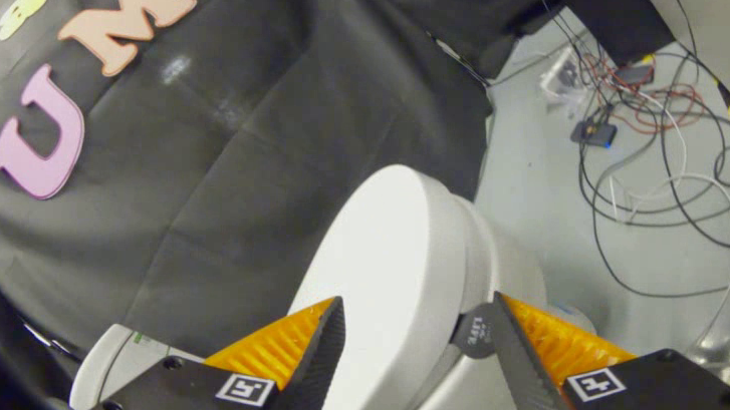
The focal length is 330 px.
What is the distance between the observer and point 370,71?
922 millimetres

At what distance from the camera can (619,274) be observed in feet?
1.29

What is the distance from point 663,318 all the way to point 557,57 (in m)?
0.90

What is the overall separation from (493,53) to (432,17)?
28.8 cm

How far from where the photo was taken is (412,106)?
3.130 feet

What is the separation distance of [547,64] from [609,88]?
1.141 ft

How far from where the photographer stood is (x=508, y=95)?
38.03 inches

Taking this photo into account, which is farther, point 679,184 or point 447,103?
point 447,103

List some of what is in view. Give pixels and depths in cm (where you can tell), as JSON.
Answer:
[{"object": "black cloth wall", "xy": [294, 101], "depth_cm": 79.1}, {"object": "floor", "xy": [536, 202], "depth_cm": 65.0}, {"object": "lid", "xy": [385, 283]}]

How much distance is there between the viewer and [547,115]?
0.74m

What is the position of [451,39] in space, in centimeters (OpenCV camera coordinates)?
(30.2, -70.8, 105.0)

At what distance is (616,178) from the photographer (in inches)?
18.54

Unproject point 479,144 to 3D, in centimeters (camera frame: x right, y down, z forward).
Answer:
(36.3, -21.9, 98.9)

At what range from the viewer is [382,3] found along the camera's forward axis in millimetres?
966

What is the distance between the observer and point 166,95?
0.62 meters

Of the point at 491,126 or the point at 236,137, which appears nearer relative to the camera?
the point at 236,137

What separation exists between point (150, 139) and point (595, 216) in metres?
0.92

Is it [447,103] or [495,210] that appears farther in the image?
[447,103]
